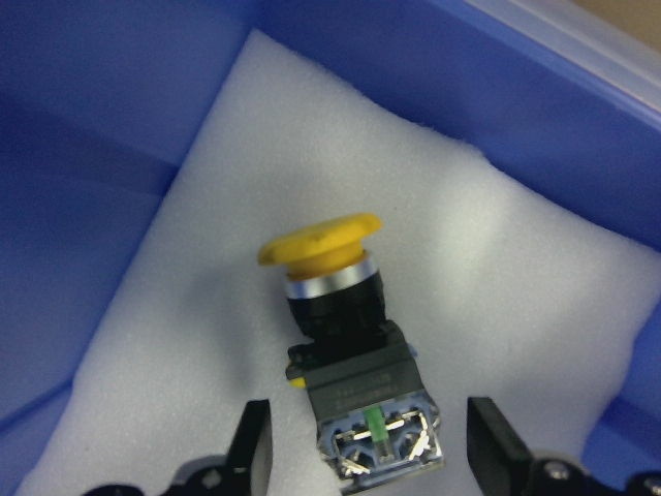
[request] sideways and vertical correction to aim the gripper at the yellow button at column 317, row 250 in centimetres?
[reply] left: 1.7 centimeters; up: 5.9 centimeters
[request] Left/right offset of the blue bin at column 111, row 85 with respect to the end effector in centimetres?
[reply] left: 6.1 centimeters
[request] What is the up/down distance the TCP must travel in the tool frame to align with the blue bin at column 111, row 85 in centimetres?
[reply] up: 10.0 centimeters
